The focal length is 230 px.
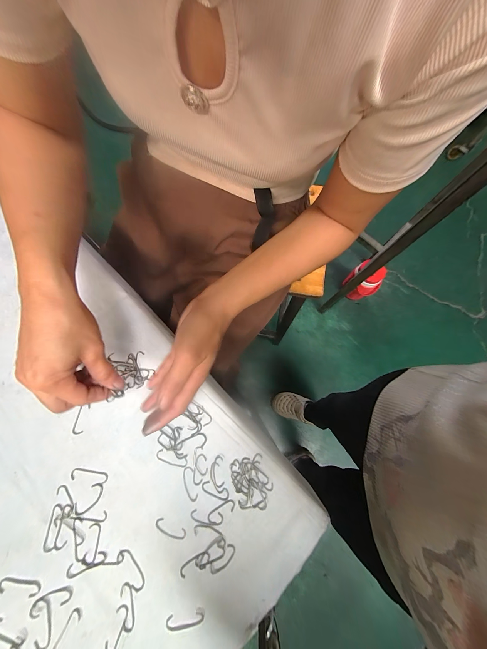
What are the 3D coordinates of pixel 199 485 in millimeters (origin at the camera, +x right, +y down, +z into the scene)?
(-52, 190, 268)

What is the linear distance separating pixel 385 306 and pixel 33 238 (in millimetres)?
1312

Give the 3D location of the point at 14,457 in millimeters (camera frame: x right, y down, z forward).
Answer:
(-274, 159, 273)

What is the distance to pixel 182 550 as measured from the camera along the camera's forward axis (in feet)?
0.825

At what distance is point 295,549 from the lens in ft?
0.828

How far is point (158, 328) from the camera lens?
0.317 metres

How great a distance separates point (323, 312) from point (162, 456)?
3.476ft

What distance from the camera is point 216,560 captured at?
0.250 metres

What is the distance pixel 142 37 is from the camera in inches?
5.73

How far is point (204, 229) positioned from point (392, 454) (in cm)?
37.4

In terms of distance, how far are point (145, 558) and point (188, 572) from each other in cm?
5.0

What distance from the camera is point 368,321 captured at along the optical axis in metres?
1.143

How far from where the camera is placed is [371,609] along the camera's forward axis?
81.9 centimetres

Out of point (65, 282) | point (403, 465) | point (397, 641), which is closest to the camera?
point (65, 282)

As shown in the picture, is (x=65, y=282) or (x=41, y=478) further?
(x=41, y=478)

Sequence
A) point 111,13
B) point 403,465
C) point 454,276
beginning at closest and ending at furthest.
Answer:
point 111,13, point 403,465, point 454,276

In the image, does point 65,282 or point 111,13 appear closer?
point 111,13

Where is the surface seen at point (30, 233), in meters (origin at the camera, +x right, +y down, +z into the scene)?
(-0.185, -0.079, 0.198)

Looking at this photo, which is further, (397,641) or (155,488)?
(397,641)

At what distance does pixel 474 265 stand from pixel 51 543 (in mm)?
1845

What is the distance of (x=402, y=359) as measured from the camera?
3.310 feet

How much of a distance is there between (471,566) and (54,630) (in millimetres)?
380

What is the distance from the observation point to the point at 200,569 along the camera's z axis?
0.247m
